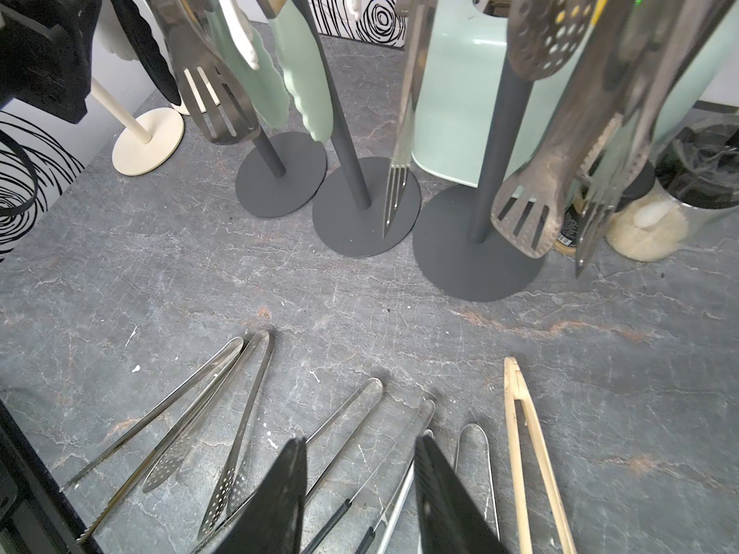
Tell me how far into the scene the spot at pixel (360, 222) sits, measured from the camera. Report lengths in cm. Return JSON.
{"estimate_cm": 38.7}
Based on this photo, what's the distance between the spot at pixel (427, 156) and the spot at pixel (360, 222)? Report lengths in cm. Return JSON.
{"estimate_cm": 10.5}
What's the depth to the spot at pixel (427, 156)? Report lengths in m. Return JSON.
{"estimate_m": 0.358}
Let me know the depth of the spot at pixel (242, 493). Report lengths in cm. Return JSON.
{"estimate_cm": 30.3}
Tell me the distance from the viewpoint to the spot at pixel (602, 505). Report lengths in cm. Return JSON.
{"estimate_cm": 25.4}
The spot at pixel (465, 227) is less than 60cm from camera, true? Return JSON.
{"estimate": true}
